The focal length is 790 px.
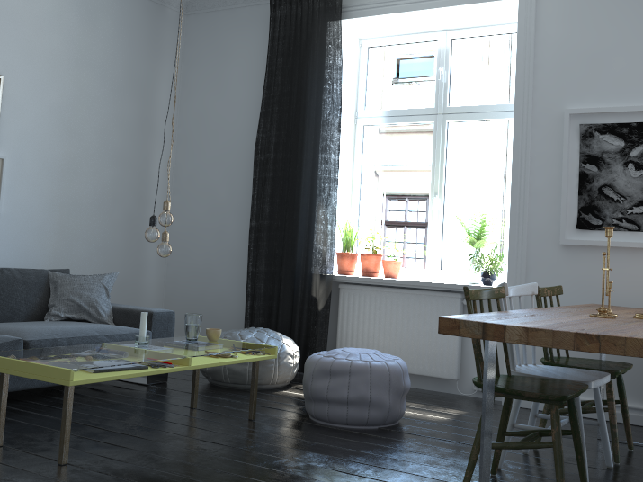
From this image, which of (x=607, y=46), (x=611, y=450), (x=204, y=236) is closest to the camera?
(x=611, y=450)

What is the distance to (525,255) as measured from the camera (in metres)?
5.21

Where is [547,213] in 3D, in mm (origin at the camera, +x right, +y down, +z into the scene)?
(1490, -181, 5165)

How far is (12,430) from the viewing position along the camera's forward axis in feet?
12.9

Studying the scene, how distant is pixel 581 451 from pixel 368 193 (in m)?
3.50

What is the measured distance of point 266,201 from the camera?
20.4 feet

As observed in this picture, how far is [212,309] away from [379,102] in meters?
2.20

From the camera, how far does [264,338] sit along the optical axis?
5401 mm

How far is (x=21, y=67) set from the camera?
5687mm

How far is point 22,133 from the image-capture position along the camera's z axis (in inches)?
226

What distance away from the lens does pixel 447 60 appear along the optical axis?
6.13 metres

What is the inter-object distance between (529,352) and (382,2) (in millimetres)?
2784

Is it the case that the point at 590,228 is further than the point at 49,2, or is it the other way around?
the point at 49,2

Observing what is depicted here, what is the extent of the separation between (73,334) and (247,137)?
243 centimetres

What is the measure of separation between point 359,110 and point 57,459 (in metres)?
3.97

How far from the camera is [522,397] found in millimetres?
3148

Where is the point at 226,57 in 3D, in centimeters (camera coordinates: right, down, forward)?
(-82, -158, 676)

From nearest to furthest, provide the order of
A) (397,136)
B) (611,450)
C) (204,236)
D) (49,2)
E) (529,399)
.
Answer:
(529,399) < (611,450) < (49,2) < (397,136) < (204,236)

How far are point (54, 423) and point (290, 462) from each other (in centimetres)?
131

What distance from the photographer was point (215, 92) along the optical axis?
22.3 ft

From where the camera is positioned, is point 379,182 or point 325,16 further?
point 379,182

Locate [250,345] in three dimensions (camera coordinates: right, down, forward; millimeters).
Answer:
(-815, 1202, 9309)

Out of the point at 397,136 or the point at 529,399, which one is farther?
the point at 397,136
